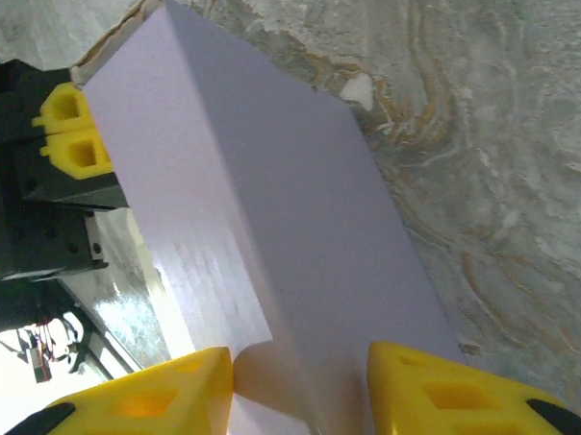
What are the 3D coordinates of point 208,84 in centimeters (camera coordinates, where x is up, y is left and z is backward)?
(3.5, 2.1, -9.8)

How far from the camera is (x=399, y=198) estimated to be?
20.5 cm

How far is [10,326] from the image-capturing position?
39.2 cm

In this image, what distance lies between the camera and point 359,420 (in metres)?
0.092

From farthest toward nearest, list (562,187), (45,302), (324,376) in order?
(45,302)
(562,187)
(324,376)

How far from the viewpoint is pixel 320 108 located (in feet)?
0.558

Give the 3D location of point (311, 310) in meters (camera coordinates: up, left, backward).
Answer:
(-0.024, -0.005, -0.096)

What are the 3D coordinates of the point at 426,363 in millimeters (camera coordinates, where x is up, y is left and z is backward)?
(-31, -28, -77)

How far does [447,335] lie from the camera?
0.185 meters

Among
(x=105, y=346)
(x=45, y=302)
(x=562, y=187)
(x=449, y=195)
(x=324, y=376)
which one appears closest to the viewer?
(x=324, y=376)

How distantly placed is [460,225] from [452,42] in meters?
0.092

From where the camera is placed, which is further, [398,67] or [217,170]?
[398,67]

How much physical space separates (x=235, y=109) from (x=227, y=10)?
19.4cm

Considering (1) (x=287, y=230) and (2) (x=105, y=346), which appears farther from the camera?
(2) (x=105, y=346)

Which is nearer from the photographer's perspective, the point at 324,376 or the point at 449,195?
the point at 324,376

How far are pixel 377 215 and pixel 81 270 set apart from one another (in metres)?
0.142

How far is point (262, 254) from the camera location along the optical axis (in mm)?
89

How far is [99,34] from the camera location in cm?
33.8

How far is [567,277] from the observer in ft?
0.548

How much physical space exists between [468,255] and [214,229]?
146mm

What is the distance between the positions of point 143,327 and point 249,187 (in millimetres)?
291

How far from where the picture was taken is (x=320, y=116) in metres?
0.165

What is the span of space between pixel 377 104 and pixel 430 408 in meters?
0.177
